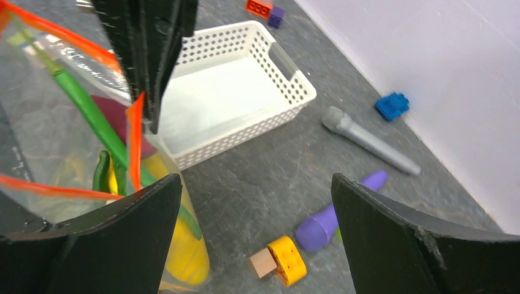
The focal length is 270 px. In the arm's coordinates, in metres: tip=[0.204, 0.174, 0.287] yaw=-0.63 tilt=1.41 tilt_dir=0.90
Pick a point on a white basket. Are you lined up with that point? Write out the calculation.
White basket: pixel (239, 90)
Spot straight below the gripper: (203, 251)
Gap right in the picture ≈ 0.040 m
Gap up in the picture ≈ 0.309 m
Picture right, in the arm's axes = (cos(yaw), sin(yaw)) = (cos(-0.63), sin(-0.63)) = (0.808, -0.589)
Picture up, in the arm's axes = (-sin(yaw), cos(yaw)) = (0.589, 0.808)
Move = gap right × picture right + gap up × picture up = 0.040 × (0.808, -0.589) + 0.309 × (0.589, 0.808) = (0.214, 0.226) m
Goal = tip + move = (0.204, 0.174) + (0.214, 0.226) = (0.418, 0.400) m
Length of the move = √(0.214² + 0.226²) = 0.311 m
Lined up (within 0.02 m)? 0.311 ≥ 0.02, so no
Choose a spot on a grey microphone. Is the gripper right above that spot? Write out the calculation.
Grey microphone: pixel (336, 119)
Spot straight below the gripper: (203, 251)
Gap right in the picture ≈ 0.230 m
Gap up in the picture ≈ 0.250 m
Picture right, in the arm's axes = (cos(yaw), sin(yaw)) = (cos(-0.63), sin(-0.63)) = (0.808, -0.589)
Picture up, in the arm's axes = (-sin(yaw), cos(yaw)) = (0.589, 0.808)
Move = gap right × picture right + gap up × picture up = 0.230 × (0.808, -0.589) + 0.250 × (0.589, 0.808) = (0.333, 0.067) m
Goal = tip + move = (0.204, 0.174) + (0.333, 0.067) = (0.537, 0.241) m
Length of the move = √(0.333² + 0.067²) = 0.340 m
Lined up (within 0.02 m)? 0.340 ≥ 0.02, so no
